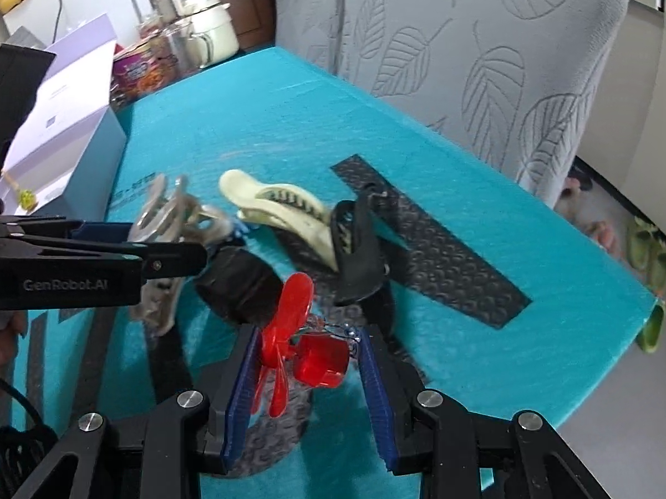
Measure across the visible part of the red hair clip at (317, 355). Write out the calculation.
Real span ≈ 2.9 cm
Endpoints: (262, 337), (347, 365)
Span in pixels = sqrt((347 - 262)^2 + (365 - 337)^2) = 89 px
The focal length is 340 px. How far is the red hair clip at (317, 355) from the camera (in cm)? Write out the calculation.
Depth = focal length * real span / span in pixels = 340 * 2.9 / 89 = 11.1 cm
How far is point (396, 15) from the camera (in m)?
0.384
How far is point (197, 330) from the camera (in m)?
0.180
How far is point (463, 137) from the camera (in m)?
0.344
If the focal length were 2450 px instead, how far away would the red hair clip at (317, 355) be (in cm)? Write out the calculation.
Depth = focal length * real span / span in pixels = 2450 * 2.9 / 89 = 79.8 cm
